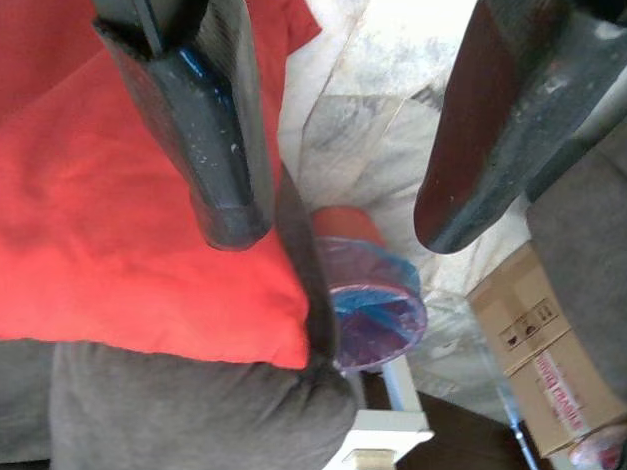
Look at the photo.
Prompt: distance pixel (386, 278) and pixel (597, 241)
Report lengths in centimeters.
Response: approximately 35.1 centimeters

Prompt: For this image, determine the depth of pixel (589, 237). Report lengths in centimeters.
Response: approximately 65.6 centimeters

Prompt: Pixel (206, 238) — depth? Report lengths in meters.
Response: approximately 0.097 meters

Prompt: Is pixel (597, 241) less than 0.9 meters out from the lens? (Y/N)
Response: Y

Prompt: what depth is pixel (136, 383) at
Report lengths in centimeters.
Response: approximately 28.7 centimeters

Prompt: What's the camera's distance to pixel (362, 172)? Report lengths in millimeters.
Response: approximately 804 millimeters

